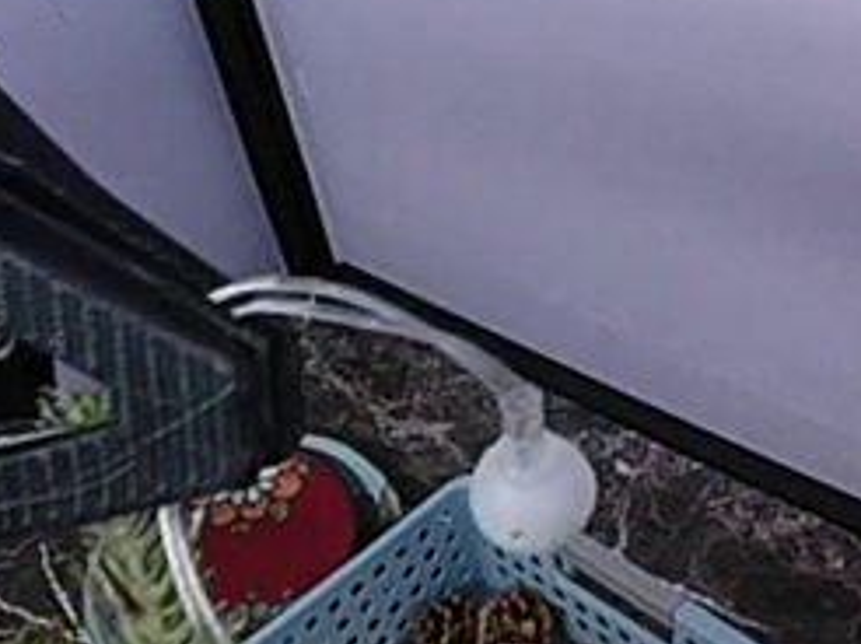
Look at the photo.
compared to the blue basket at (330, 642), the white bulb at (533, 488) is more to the right in this shot.
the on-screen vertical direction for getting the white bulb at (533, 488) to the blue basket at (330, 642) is down
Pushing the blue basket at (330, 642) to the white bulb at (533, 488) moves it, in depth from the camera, closer
